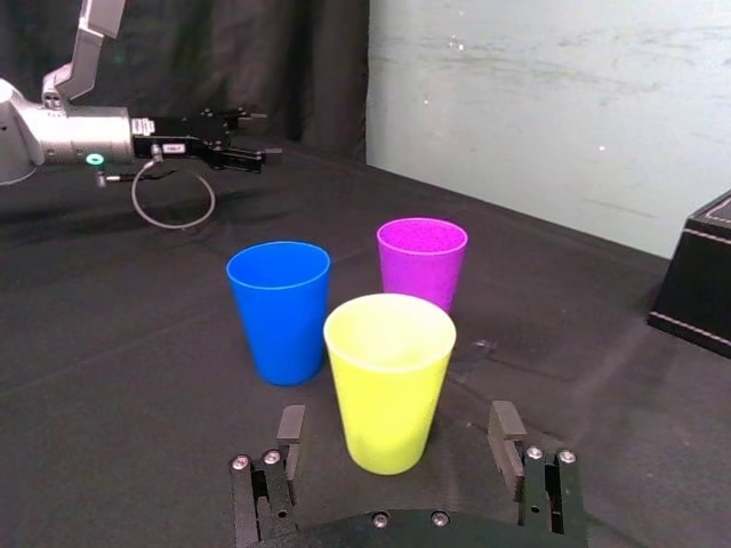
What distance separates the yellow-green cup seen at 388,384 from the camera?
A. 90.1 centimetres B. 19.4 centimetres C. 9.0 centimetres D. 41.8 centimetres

B.

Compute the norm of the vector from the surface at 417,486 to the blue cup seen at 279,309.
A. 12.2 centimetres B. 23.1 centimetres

A.

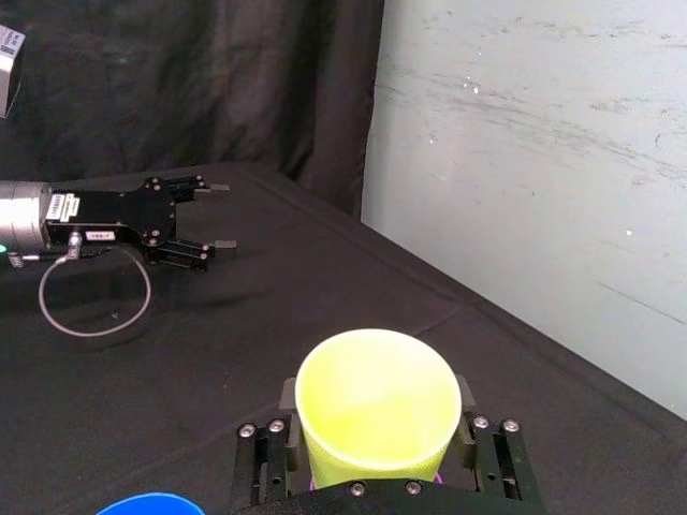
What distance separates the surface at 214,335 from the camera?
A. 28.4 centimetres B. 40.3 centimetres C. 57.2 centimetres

B.

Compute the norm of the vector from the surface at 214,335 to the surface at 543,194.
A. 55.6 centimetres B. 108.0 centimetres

A.

